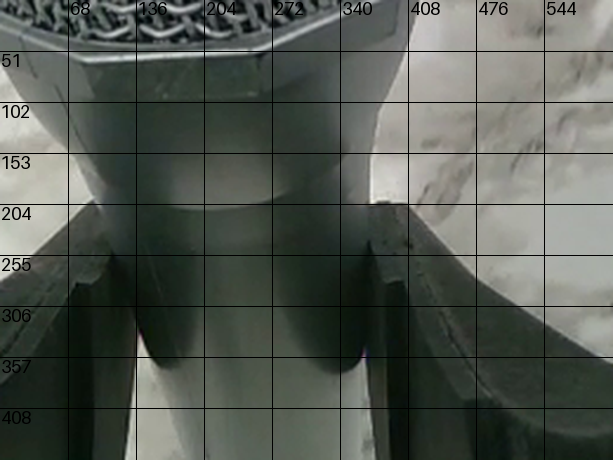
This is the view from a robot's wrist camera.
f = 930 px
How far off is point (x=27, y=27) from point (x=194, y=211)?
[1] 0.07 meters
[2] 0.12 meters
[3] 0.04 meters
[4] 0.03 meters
4
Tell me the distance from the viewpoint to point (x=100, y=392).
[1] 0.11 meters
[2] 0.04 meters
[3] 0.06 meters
1
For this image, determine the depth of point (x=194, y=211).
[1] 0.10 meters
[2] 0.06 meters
1
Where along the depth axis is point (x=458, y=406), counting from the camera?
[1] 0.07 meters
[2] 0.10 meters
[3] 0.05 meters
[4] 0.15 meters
1
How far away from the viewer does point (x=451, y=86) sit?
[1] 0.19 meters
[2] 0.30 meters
2
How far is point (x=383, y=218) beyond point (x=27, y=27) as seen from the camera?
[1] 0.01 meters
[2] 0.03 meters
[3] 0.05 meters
3
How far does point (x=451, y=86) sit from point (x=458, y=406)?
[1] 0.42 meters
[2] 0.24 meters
2
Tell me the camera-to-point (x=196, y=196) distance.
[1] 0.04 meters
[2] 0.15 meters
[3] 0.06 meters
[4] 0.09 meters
4
